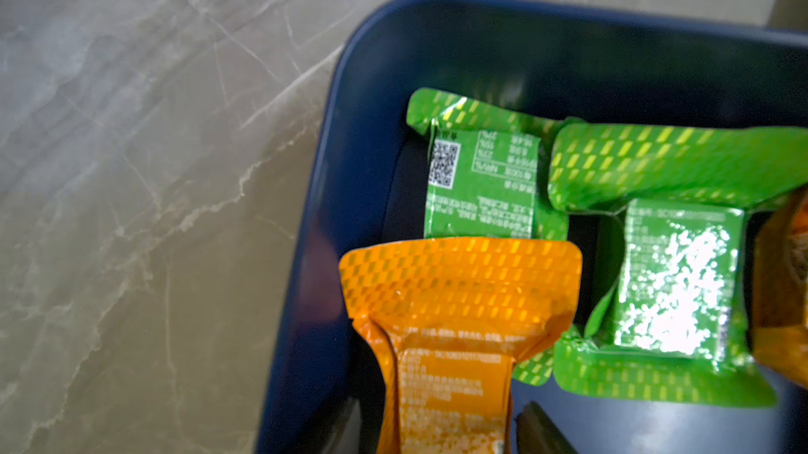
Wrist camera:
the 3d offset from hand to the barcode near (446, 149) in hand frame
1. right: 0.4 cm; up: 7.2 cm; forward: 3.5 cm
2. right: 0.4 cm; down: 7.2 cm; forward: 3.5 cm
1.
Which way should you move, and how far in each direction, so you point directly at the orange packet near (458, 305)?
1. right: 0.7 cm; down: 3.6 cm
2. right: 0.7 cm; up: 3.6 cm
2.
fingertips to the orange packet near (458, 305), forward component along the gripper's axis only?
0.7 cm
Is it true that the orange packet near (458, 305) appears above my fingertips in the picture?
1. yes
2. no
1.
